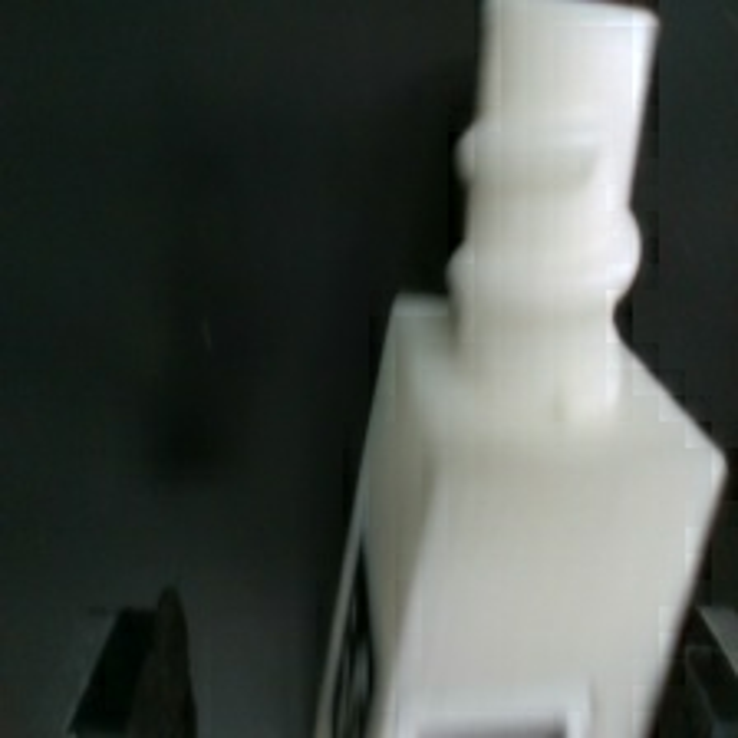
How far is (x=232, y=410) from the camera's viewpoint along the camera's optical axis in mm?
95

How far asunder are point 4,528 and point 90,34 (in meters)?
0.053

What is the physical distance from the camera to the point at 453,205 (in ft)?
0.305

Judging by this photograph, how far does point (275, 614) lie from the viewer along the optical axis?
0.105 metres

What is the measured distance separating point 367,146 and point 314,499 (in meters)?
0.039

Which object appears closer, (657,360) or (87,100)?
(87,100)

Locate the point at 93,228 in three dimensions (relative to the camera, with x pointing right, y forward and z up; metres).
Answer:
(-0.046, 0.087, 0.013)

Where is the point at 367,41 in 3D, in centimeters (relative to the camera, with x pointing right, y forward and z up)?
(-0.1, 8.6, 3.0)

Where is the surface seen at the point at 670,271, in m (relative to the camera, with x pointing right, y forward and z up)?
(0.057, 0.100, 0.010)

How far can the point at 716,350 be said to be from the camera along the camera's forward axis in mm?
105

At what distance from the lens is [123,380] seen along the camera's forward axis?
92 millimetres

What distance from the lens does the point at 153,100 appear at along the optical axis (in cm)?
8.4

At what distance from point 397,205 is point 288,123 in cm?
2.0

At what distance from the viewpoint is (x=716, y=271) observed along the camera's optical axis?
0.333 ft

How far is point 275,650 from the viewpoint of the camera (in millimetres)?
107

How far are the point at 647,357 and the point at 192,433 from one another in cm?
8.8

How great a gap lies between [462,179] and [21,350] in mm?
78

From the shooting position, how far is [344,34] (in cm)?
8.5

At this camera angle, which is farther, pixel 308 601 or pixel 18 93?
pixel 308 601
